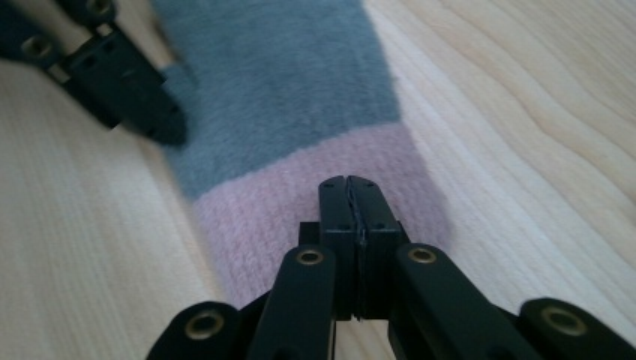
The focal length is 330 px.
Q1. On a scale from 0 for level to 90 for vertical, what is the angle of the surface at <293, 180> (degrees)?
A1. 2

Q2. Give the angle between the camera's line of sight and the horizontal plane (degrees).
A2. 74

